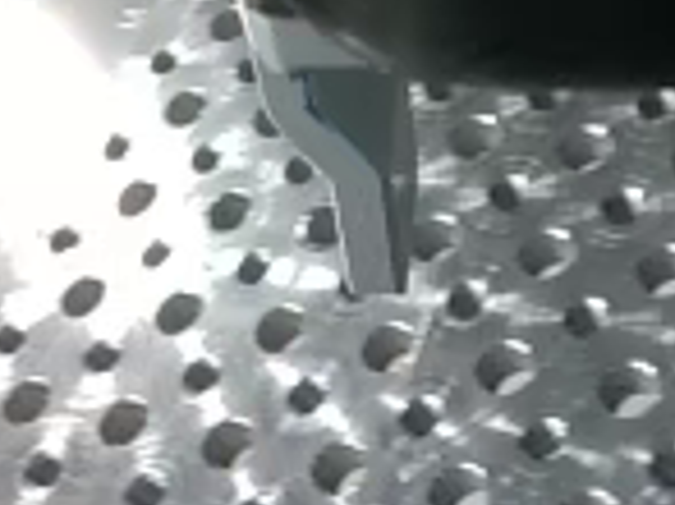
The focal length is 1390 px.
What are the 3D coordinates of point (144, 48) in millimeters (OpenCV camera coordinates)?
(-37, -39, 275)

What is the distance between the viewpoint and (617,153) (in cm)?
21.6

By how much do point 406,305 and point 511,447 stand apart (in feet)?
0.104

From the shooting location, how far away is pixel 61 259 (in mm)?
255

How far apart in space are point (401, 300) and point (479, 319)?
0.014 metres

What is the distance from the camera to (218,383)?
0.227 metres

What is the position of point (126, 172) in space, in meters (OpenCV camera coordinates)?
(-0.038, -0.015, 0.260)

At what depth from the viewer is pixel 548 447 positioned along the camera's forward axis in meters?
0.197

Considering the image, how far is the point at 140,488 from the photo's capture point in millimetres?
223

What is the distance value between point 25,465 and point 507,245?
0.085 m

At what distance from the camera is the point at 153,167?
10.13 inches

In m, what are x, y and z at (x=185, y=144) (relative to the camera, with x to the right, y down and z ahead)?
(-0.027, -0.020, 0.257)

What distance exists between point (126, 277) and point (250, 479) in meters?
0.049

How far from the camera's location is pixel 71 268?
0.253 meters

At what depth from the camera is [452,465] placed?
202 mm

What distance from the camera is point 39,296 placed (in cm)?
25.2

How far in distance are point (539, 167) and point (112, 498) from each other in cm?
8.3
